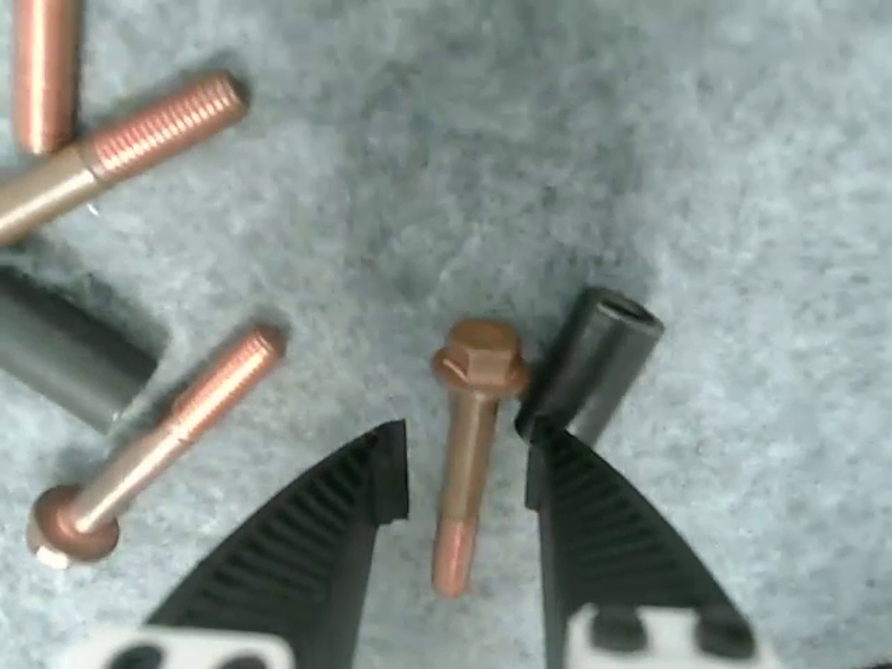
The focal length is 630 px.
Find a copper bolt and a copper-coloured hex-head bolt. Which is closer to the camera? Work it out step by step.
Copper bolt: at (128, 147), depth ~ 11.2 cm
Copper-coloured hex-head bolt: at (73, 528), depth ~ 14.0 cm
Compare the depths: 11.2 < 14.0
Closer: copper bolt
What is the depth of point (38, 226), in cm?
12.6
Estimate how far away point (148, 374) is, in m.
0.13
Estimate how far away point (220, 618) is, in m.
0.08
